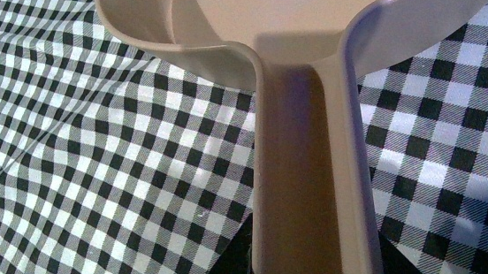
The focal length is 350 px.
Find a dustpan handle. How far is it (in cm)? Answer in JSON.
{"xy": [316, 256], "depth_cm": 8.9}
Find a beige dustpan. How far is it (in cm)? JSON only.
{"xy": [281, 14], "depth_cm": 18.8}
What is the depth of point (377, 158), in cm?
17.8
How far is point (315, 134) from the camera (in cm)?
10.2
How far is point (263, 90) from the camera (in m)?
0.098
